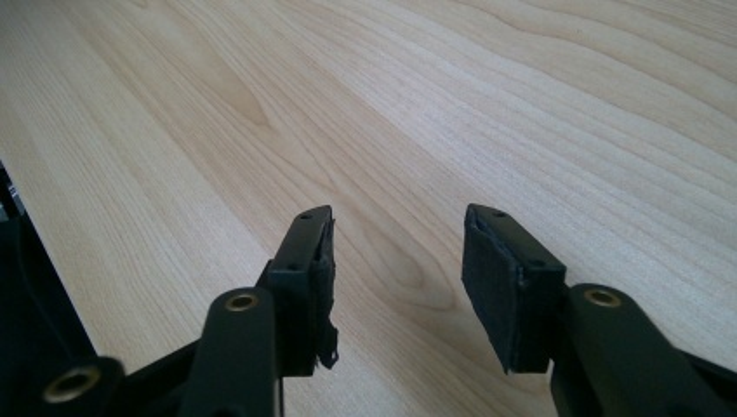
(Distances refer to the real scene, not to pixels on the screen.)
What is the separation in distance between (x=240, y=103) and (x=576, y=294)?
0.173 metres

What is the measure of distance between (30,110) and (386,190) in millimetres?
234

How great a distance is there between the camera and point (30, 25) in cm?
26.4

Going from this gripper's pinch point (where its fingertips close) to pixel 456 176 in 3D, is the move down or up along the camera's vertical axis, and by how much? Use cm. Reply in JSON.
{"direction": "up", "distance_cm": 1.9}

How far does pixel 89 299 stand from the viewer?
0.554 ft

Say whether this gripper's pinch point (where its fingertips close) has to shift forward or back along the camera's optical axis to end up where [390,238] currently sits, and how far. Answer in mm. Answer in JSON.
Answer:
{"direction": "forward", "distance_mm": 33}

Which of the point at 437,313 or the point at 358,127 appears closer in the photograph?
the point at 437,313

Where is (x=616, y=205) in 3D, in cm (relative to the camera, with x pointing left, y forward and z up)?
(-8.6, 13.0, 0.1)

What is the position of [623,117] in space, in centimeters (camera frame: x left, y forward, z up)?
(-9.6, 14.1, 3.4)

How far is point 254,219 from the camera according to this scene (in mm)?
163

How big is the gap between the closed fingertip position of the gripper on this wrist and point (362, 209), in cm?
4.2

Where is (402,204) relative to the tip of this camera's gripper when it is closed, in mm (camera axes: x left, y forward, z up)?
(-5, 37, 8)

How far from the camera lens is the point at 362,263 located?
14.4 cm

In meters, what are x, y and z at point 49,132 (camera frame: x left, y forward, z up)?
(0.185, 0.218, 0.044)

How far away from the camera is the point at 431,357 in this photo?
4.99 inches

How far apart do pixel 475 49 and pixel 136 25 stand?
0.686 ft

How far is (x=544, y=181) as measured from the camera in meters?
0.139

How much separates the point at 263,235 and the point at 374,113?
72 mm

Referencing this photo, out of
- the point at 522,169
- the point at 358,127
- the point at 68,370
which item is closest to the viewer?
the point at 68,370

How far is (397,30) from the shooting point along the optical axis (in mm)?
182

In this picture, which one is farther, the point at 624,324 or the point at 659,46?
the point at 659,46

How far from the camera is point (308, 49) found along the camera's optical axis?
0.192 meters

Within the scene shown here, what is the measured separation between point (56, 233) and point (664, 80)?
279 mm

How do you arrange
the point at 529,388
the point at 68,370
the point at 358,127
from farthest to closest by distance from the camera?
1. the point at 358,127
2. the point at 529,388
3. the point at 68,370

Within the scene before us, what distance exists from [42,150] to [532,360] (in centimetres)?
26.7

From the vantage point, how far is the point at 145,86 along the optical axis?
0.212 meters

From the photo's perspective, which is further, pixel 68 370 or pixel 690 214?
pixel 690 214
